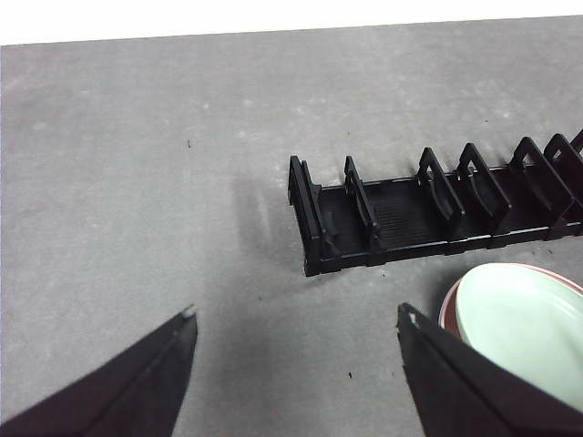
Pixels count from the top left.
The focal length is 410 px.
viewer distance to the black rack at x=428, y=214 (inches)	20.5
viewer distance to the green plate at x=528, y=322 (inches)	17.6
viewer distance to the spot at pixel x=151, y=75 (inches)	26.4
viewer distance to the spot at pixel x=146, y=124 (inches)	23.8
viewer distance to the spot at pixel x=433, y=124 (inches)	24.9
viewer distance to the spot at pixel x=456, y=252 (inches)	19.6
